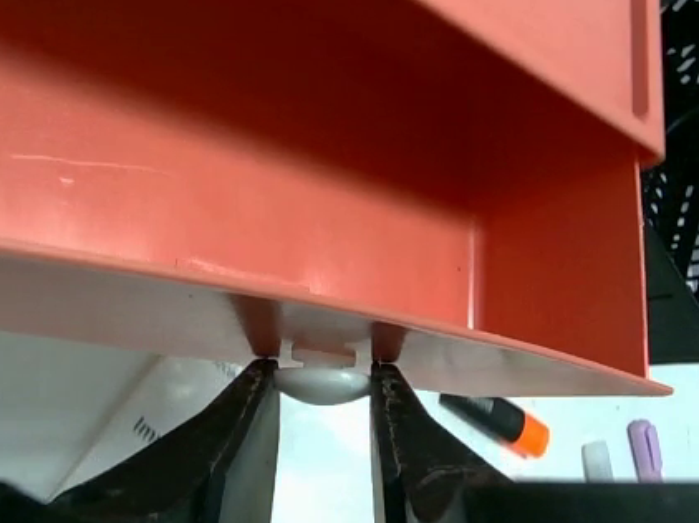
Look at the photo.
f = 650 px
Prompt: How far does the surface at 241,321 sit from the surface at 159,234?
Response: 46 mm.

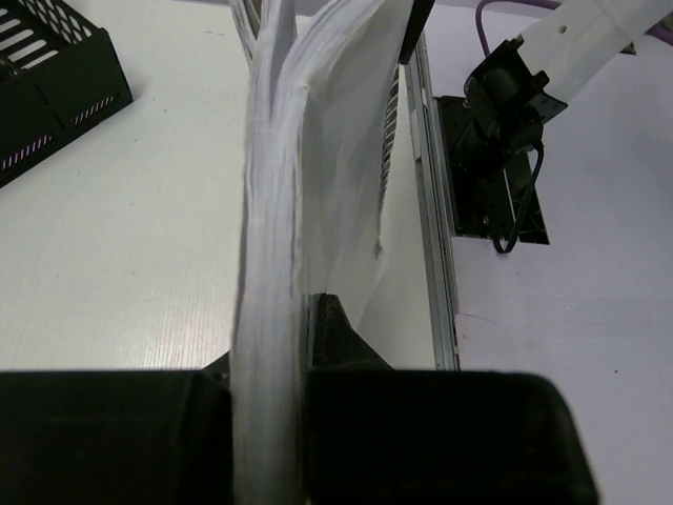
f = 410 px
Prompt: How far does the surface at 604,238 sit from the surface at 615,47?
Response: 242 mm.

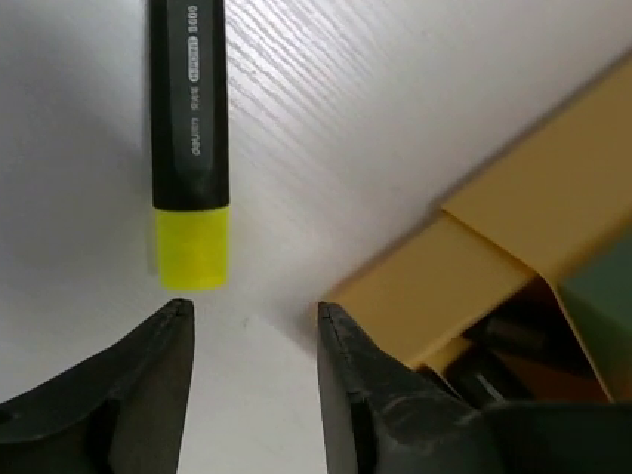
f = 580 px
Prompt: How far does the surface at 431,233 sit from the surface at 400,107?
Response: 52 mm.

